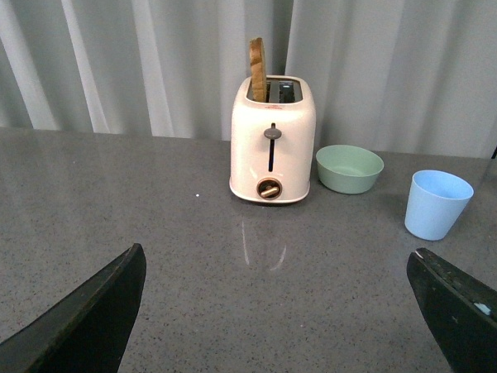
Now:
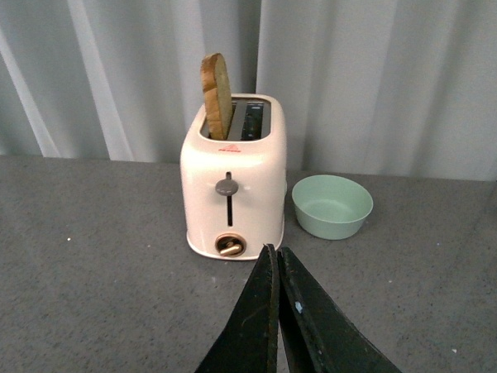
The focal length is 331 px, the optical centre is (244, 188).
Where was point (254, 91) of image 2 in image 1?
[284, 74]
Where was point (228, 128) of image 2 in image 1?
[267, 98]
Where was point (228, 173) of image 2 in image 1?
[273, 123]
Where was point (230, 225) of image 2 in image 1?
[270, 170]
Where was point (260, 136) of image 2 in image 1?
[295, 101]
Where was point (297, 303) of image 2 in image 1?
on the gripper
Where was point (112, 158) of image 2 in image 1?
[154, 134]
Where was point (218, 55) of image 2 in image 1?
[260, 39]
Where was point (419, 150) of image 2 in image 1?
[423, 129]
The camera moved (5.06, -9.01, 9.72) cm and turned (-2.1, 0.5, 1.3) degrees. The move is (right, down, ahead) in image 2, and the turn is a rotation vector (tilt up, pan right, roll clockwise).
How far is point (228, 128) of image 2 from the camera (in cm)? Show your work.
Match in image 1: (267, 98)
Lens distortion: small
Corrected for the turn = (267, 98) rotated by (2.1, -0.5, -1.3) degrees = (262, 84)
Disparity in y = 84 − 128 = -44 px
Pixels from centre = 84 − 188 = -104 px
Depth = (focal length × move down − pixels from centre × move ahead) ÷ disparity = (331 × (-9.01) − (-104) × 9.72) ÷ (-44) = (-2982.31 − (-1010.88)) ÷ (-44) = -1971.43 ÷ (-44) = 44.8 cm
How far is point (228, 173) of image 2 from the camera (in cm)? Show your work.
Match in image 1: (273, 123)
Lens distortion: small
Corrected for the turn = (273, 123) rotated by (2.1, -0.5, -1.3) degrees = (269, 110)
Disparity in y = 110 − 173 = -63 px
Pixels from centre = 110 − 188 = -78 px
Depth = (focal length × move down − pixels from centre × move ahead) ÷ disparity = (331 × (-9.01) − (-78) × 9.72) ÷ (-63) = (-2982.31 − (-758.16)) ÷ (-63) = -2224.15 ÷ (-63) = 35.3 cm
